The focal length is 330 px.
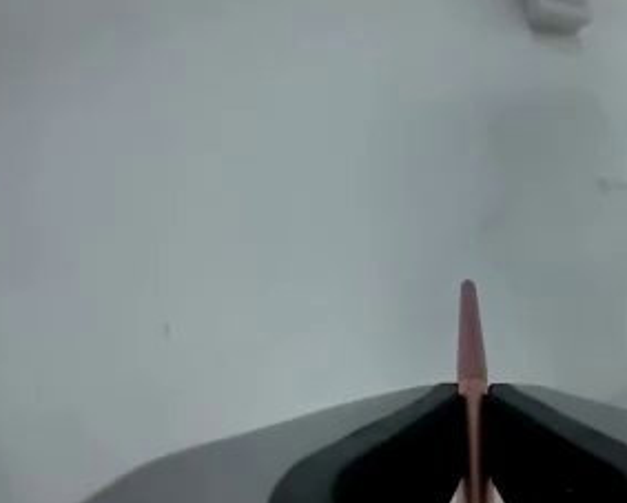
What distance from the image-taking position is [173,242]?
401 mm

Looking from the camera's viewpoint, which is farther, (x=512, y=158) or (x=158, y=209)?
(x=158, y=209)

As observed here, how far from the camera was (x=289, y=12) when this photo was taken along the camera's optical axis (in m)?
0.358

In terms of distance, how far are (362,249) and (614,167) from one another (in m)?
0.366

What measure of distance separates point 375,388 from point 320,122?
31.0 cm

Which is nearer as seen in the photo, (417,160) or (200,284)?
(417,160)

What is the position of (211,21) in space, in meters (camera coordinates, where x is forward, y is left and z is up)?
(0.372, 0.141, 0.260)

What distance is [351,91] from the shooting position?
35.8cm

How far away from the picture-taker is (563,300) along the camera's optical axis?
0.344 m

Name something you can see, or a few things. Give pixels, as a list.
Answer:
- slim red makeup pencil (468, 335)

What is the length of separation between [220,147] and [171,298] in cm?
17.4

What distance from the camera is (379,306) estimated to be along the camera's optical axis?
0.377 m

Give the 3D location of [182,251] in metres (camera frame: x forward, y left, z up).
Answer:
(0.400, 0.146, -0.001)

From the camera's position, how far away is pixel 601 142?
1.031 feet

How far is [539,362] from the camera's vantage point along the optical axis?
35.6 cm

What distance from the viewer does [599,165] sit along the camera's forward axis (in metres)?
0.318

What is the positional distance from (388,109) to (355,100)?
0.039m
